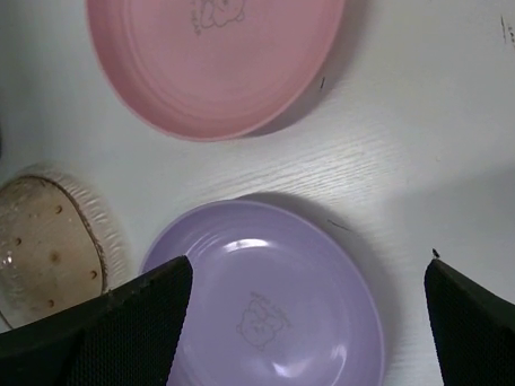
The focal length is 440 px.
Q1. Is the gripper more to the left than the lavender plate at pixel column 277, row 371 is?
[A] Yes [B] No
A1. [B]

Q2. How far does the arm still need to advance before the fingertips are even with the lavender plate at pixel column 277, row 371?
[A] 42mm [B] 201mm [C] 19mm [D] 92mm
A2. [A]

